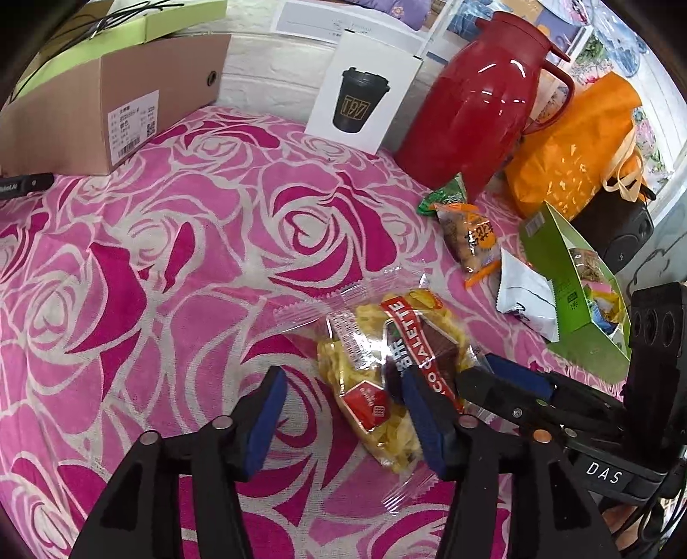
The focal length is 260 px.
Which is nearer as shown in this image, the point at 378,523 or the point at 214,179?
the point at 378,523

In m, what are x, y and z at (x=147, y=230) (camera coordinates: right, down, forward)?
(-0.132, -0.048, 0.136)

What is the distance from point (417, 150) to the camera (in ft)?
0.94

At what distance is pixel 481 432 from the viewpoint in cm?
6.8

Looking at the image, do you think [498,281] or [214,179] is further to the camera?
[498,281]

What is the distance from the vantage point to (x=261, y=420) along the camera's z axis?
0.08 meters

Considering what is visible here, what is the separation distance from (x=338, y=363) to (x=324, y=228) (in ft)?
0.35

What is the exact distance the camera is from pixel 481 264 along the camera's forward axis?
217mm

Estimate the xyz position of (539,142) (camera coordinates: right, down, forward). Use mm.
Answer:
(273, -223, 243)

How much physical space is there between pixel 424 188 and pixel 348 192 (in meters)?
0.12

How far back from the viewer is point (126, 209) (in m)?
0.14

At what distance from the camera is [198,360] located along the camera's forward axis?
0.12m

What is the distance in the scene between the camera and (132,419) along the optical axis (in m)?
0.09

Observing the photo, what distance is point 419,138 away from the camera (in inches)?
10.98

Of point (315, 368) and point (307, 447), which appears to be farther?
point (315, 368)

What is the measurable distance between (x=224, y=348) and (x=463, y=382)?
12.7 cm

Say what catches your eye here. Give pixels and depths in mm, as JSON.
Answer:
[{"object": "glossy red plastic jug", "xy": [481, 103], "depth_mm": 209}, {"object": "pink rose cloth", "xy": [172, 258], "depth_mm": 135}, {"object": "green box", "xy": [571, 275], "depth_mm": 214}]

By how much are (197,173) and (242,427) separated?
0.650 feet
